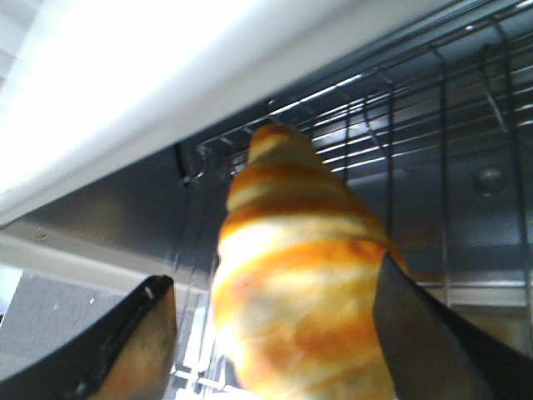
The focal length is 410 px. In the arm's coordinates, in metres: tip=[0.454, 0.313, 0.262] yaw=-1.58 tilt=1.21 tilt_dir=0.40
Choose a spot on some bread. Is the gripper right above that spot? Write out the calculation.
Bread: at (300, 284)
Going straight down, the gripper lands at: (304, 314)
Gap right in the picture ≈ 0.002 m
Gap up in the picture ≈ 0.008 m
Picture right, in the arm's axes = (cos(yaw), sin(yaw)) = (cos(-1.58), sin(-1.58)) = (-0.009, -1.000)
Picture up, in the arm's axes = (-sin(yaw), cos(yaw)) = (1.000, -0.009)
Move = gap right × picture right + gap up × picture up = 0.002 × (-0.009, -1.000) + 0.008 × (1.000, -0.009) = (0.008, -0.002) m
New position = tip + move = (0.454, 0.313) + (0.008, -0.002) = (0.462, 0.311) m
Length of the move = √(0.008² + (-0.002)²) = 0.008 m
Lined up (within 0.02 m)? 0.008 < 0.02, so yes
